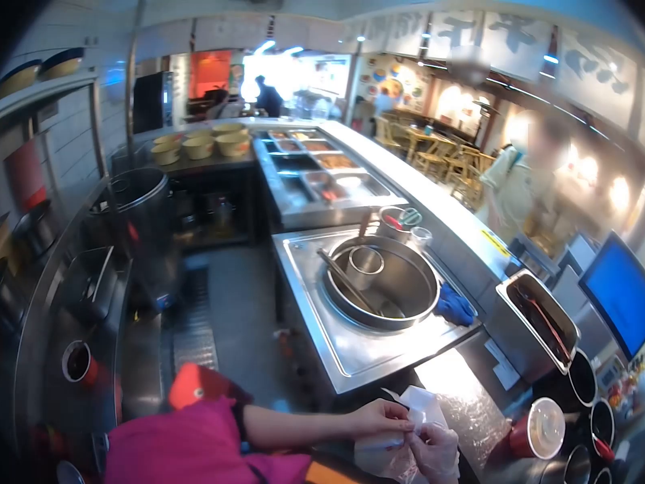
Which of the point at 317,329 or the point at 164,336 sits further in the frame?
the point at 164,336

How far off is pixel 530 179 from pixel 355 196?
3.476 ft

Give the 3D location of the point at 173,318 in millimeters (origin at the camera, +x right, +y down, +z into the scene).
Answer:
(-1021, 501, 1401)

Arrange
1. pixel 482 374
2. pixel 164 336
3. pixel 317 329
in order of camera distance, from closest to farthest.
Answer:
pixel 482 374 < pixel 317 329 < pixel 164 336

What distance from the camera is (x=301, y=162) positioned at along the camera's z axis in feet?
4.77

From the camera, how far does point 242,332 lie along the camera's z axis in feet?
4.39

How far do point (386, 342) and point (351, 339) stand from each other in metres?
0.11

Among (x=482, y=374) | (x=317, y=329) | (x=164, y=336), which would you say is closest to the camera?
(x=482, y=374)

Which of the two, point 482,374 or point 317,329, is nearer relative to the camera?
point 482,374

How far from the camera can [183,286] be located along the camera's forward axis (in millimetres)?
1520

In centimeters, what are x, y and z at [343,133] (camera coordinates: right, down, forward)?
(16.7, -90.3, 191.3)

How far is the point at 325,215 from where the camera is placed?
3.731 ft

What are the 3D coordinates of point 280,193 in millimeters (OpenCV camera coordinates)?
(-202, -233, 1157)

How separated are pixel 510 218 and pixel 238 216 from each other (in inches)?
73.81

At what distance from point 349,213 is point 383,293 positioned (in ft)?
1.35

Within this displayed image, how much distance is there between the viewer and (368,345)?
2.173 feet

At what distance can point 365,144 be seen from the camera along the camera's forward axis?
1.73 meters

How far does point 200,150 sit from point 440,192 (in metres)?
1.63

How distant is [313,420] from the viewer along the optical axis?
0.27m

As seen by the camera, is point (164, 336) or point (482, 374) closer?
point (482, 374)

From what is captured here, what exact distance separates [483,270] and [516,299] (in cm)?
24.4

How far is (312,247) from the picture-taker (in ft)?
3.11

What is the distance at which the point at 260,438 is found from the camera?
250 mm
